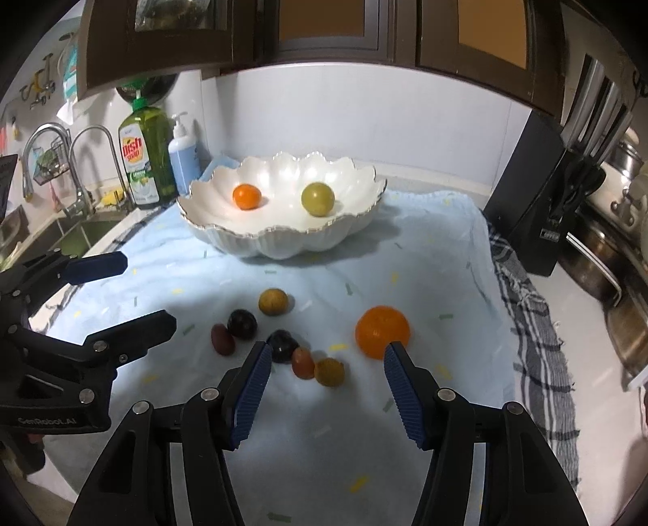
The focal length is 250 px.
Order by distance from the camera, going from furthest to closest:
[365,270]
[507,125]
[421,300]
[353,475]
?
1. [507,125]
2. [365,270]
3. [421,300]
4. [353,475]

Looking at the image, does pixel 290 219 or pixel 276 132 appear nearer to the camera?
pixel 290 219

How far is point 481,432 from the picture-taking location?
0.196ft

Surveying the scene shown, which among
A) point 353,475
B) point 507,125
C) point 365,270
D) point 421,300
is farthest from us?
point 507,125

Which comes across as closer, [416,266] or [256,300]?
[256,300]

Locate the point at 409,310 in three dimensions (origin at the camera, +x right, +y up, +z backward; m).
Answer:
(0.079, -0.030, -0.230)

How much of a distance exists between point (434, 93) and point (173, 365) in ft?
1.680

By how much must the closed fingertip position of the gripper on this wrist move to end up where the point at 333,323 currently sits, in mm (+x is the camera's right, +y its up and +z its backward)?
(4, -4, -91)

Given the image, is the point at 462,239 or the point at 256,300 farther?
the point at 462,239

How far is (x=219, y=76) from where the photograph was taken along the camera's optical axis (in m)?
0.325

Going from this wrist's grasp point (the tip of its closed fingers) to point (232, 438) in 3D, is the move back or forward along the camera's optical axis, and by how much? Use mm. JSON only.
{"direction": "back", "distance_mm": 68}

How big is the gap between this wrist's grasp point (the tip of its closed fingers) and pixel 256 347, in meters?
0.039

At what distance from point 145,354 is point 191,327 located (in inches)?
4.99

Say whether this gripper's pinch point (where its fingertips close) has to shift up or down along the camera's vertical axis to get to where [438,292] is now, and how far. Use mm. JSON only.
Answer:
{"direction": "up", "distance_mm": 21}

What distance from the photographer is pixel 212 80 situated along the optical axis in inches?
13.00

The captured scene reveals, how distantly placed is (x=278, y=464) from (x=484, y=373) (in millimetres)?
176

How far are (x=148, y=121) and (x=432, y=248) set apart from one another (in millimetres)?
544

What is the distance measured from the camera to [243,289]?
0.250 m

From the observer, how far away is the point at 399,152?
0.393m

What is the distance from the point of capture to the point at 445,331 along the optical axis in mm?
208

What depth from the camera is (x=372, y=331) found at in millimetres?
184

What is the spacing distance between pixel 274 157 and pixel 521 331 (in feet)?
1.522

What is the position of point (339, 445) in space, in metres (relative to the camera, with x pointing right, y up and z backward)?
(0.008, -0.113, -0.142)

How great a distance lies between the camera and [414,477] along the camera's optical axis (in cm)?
11.9

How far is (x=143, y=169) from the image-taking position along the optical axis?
0.361 m

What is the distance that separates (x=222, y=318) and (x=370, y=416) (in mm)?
158

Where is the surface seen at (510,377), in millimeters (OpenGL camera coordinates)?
(156, -85, -159)
